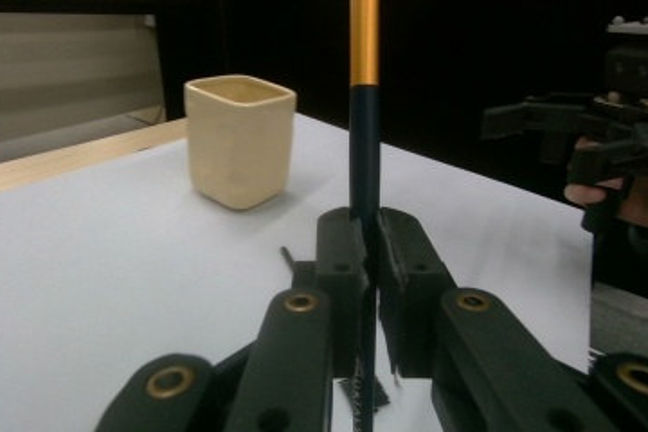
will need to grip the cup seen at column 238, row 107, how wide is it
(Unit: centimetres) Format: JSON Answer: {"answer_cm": 9.7}
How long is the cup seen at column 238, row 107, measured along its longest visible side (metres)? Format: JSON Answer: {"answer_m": 0.139}
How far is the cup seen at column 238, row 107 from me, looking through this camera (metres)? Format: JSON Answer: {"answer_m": 0.325}
